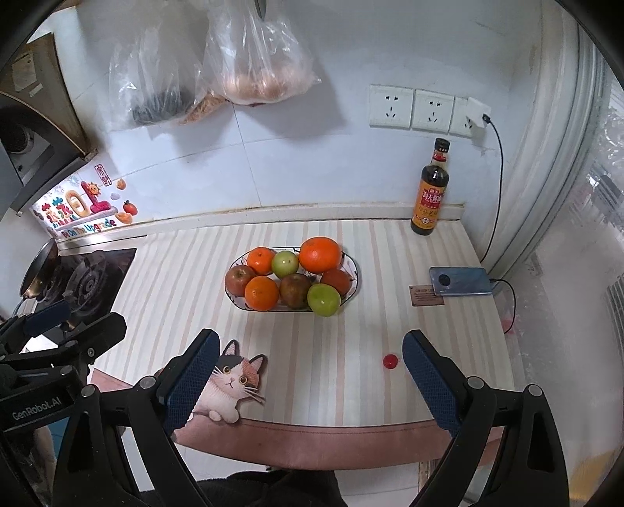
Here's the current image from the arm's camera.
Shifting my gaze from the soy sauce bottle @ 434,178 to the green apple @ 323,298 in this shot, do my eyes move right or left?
left
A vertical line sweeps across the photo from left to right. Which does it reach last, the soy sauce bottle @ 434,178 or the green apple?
the soy sauce bottle
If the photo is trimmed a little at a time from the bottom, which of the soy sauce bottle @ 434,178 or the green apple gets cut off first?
the green apple
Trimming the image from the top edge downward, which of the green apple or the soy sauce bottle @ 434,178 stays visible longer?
the green apple
